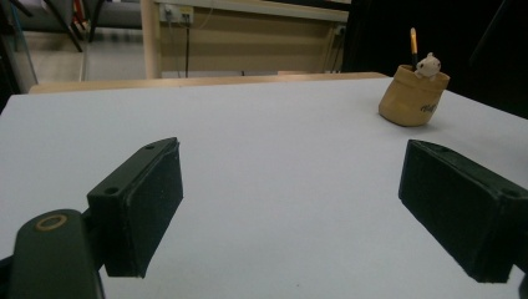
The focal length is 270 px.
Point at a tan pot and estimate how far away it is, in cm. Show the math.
Pixel: (412, 94)
Endpoints: (390, 83), (436, 106)
Size in the image = √((436 − 390)² + (106 − 83)²) = 51 px
Actual size ≈ 7.5 cm
Distance = focal length × actual size ÷ size in the image = 270 × 7.5 ÷ 51 = 39.7 cm
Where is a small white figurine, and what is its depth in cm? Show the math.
Pixel: (427, 66)
Endpoints: (420, 61), (434, 75)
Size in the image = √((434 − 420)² + (75 − 61)²) = 20 px
Actual size ≈ 2.7 cm
Distance = focal length × actual size ÷ size in the image = 270 × 2.7 ÷ 20 = 36.5 cm
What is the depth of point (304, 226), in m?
0.208
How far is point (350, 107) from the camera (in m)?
0.444
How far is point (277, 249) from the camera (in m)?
0.186
